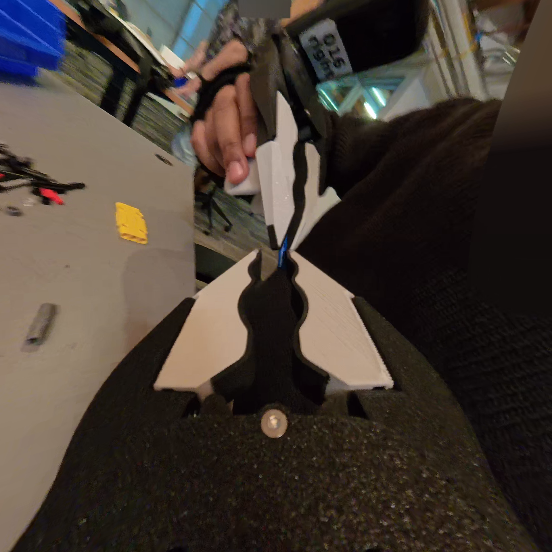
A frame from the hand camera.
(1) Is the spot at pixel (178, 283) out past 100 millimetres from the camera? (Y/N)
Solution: Y
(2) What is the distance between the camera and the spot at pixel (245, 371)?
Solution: approximately 7.1 centimetres
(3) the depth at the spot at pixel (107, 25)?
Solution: approximately 104.7 centimetres
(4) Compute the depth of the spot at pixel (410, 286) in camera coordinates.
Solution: approximately 18.1 centimetres
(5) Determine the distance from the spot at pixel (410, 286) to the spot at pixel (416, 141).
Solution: approximately 19.7 centimetres
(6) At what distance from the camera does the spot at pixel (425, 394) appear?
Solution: approximately 6.2 centimetres
